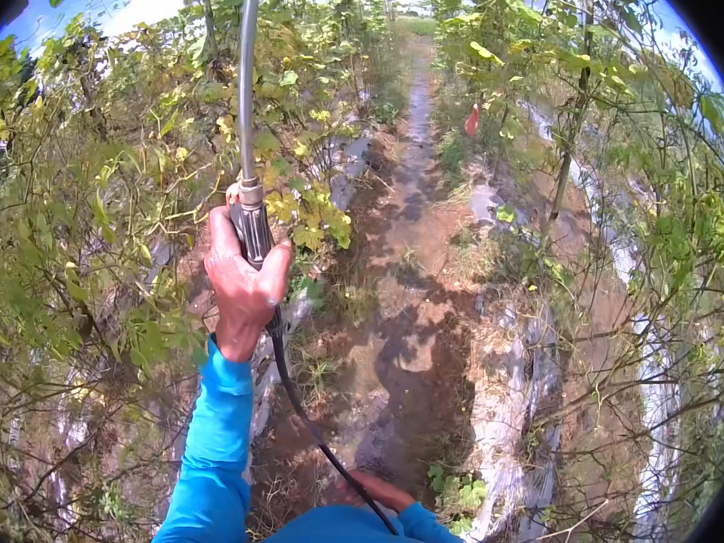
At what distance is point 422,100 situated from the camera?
4148 millimetres

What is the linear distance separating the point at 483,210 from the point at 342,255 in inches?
42.43

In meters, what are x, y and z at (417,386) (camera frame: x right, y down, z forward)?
(0.282, 0.571, 1.287)

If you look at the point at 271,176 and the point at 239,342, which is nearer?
the point at 239,342

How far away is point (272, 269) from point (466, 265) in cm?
152.9

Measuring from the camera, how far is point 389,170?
2.532 m

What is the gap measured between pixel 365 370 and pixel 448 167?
188.0cm

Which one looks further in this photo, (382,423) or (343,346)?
(343,346)

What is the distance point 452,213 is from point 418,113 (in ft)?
7.977

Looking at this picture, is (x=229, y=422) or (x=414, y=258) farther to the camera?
(x=414, y=258)

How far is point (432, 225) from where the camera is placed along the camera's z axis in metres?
1.993

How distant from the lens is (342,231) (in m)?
1.414

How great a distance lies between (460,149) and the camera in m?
2.266

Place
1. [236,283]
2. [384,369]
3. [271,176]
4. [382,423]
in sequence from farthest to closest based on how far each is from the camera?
[384,369], [382,423], [271,176], [236,283]

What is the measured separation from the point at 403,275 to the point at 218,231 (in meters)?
1.545

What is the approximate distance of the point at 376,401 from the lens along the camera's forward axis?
1267 millimetres

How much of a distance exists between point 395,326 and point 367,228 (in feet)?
2.536

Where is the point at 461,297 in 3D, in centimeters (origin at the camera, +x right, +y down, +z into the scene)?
(56.3, 14.4, 149.8)

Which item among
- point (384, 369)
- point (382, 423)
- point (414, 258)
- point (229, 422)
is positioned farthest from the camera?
point (414, 258)

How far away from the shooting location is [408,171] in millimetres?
2562

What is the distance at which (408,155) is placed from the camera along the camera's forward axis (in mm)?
2768

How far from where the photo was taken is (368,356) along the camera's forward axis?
1438 millimetres

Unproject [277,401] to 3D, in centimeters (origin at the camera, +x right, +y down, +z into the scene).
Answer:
(-39.0, 60.6, 115.5)
